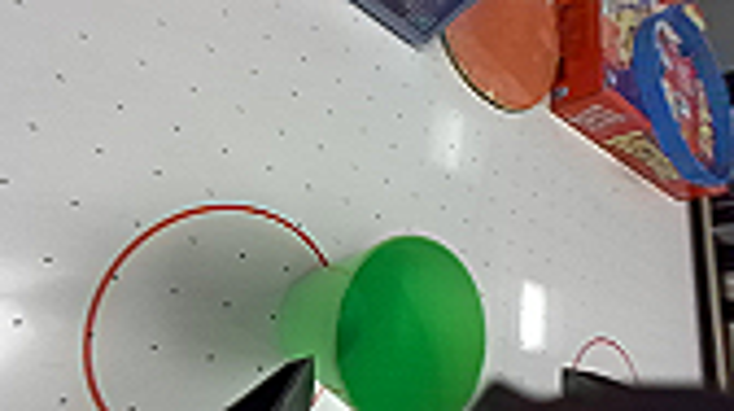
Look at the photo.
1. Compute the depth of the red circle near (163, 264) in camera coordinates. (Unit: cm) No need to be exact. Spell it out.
Nineteen centimetres
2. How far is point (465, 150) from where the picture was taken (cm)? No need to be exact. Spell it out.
Thirty-two centimetres
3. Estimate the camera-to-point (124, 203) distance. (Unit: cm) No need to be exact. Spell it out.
Nineteen centimetres
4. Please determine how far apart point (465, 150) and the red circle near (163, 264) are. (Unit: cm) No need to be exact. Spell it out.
Twenty-three centimetres
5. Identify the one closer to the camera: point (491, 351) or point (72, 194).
Point (72, 194)
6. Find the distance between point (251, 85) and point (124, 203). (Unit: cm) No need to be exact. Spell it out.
Ten centimetres
